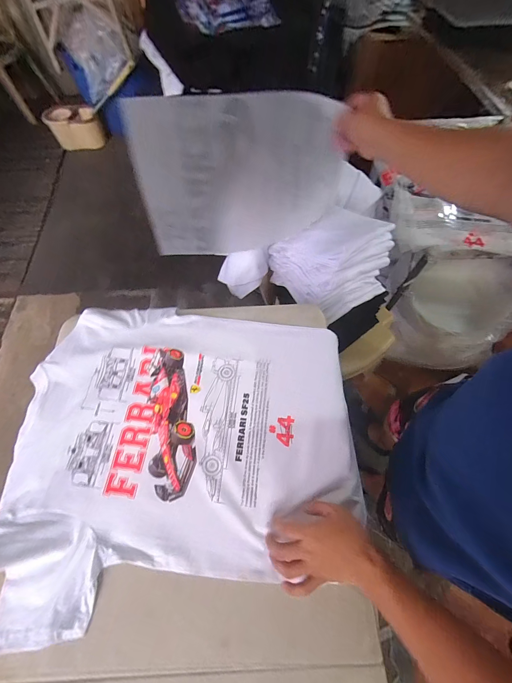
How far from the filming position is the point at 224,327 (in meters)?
0.635

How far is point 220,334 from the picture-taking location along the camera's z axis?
62.8 centimetres

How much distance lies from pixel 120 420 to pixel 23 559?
238mm

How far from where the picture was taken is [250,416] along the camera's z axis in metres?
0.562

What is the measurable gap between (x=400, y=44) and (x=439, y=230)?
1794 millimetres

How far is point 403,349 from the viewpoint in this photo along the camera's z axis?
133.2 cm

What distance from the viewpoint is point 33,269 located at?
5.601ft

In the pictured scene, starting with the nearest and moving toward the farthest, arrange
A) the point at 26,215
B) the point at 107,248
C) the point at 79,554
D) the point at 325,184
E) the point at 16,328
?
1. the point at 79,554
2. the point at 325,184
3. the point at 16,328
4. the point at 107,248
5. the point at 26,215

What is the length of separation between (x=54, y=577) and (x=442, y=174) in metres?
0.827

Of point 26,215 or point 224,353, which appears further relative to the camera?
point 26,215

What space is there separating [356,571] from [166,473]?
0.334 metres

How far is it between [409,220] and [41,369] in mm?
1001

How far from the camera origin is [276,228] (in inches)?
27.11

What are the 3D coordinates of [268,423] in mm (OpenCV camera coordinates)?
(25, 159, 553)

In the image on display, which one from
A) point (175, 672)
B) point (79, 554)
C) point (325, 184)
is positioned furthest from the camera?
point (325, 184)

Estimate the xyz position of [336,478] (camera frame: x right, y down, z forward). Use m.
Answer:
(0.144, 0.245, 0.510)

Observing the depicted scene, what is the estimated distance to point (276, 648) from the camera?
0.422 metres

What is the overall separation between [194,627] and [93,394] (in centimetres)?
42.7

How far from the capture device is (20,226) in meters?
2.041

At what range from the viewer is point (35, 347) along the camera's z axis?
1532mm

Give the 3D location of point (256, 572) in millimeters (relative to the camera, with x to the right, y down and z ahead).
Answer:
(1, 366, 453)

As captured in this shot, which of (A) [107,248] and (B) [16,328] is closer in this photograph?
(B) [16,328]
